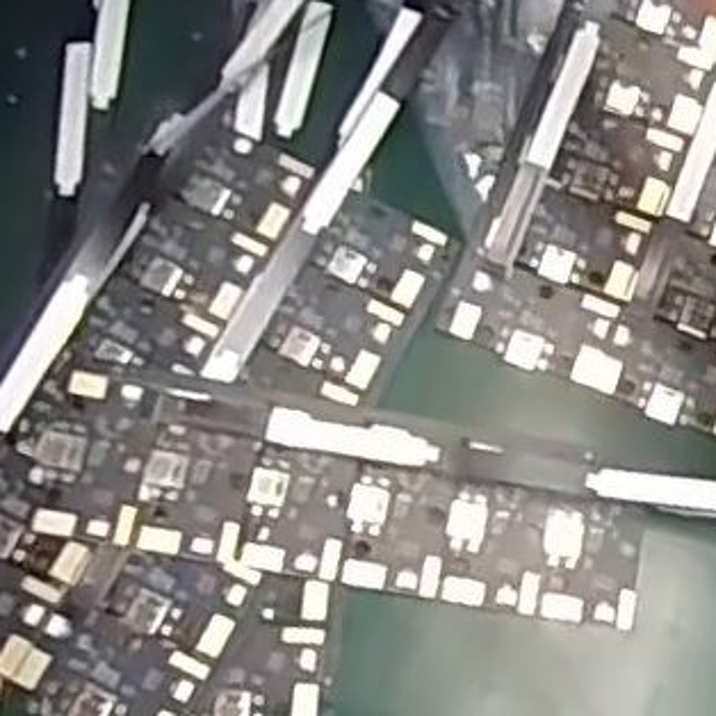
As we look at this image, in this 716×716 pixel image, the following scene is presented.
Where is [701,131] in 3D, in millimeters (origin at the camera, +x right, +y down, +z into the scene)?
(84, -55, 321)

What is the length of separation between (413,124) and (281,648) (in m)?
0.127

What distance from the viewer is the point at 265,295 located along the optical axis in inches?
12.64

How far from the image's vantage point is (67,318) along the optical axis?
12.50 inches

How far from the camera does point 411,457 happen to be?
1.003 ft

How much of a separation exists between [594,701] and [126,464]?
116 mm

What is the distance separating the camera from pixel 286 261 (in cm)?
32.3

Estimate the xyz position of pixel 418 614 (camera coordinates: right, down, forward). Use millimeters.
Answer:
(14, 57, 302)

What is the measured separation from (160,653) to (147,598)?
0.012 metres

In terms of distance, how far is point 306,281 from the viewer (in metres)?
0.323

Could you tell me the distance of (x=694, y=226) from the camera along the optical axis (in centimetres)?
31.8

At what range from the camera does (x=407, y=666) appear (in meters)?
0.300

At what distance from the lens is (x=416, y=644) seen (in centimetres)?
30.1

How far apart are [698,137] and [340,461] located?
0.116m

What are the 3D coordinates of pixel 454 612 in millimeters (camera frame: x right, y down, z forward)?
(22, 57, 302)

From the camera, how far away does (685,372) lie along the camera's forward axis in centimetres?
31.4

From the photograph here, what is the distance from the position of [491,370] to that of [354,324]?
0.111 ft

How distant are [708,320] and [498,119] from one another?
71 mm
